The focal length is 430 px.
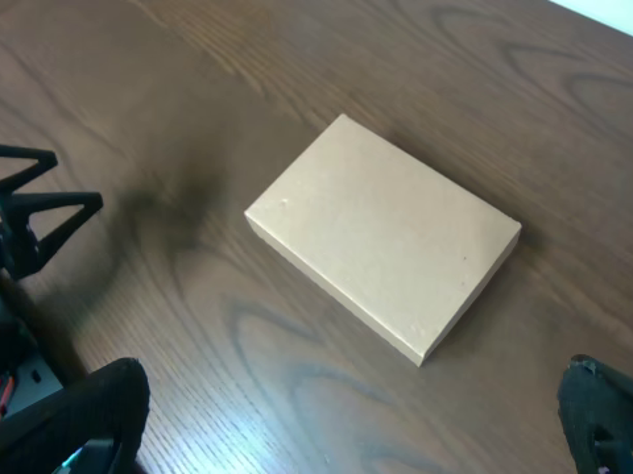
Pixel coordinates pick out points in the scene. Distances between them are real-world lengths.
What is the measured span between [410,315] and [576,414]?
0.787 ft

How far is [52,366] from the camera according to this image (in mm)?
452

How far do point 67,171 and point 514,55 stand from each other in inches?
23.60

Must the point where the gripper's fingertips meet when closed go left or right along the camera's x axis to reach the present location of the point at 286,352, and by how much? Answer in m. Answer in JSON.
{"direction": "left", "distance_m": 0.036}

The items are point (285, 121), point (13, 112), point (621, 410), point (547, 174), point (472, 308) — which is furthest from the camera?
point (13, 112)

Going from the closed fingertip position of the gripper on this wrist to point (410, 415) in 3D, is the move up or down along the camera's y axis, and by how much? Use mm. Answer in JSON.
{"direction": "down", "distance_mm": 130}

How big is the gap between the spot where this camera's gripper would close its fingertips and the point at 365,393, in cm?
33.1

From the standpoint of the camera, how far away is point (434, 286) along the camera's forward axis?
327 mm

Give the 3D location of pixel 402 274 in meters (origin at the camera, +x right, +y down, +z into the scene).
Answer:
(0.069, 0.030, 0.336)

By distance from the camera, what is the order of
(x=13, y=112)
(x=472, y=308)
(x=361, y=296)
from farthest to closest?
1. (x=13, y=112)
2. (x=472, y=308)
3. (x=361, y=296)

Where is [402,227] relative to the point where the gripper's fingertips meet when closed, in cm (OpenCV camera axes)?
(6.5, -4.3, 25.7)

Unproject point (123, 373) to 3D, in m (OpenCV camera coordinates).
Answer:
(-0.040, 0.028, 0.091)

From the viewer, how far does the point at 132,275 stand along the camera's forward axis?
1.655 ft

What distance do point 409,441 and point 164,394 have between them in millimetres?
246

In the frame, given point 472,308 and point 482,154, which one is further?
point 482,154

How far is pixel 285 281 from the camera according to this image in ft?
1.520

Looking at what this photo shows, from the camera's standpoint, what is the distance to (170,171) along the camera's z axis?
1.814 feet

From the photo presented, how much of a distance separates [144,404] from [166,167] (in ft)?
1.629

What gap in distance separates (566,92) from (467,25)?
0.162 m

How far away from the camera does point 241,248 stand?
490 millimetres

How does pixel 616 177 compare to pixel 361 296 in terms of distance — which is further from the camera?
pixel 616 177

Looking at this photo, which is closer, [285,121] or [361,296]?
[361,296]

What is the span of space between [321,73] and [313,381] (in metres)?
0.391

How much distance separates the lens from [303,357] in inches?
16.84

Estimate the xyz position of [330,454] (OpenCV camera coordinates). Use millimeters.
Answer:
(13, 199, 389)

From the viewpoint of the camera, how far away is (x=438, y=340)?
1.089 feet

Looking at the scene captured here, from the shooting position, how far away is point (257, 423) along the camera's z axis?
41.3 cm
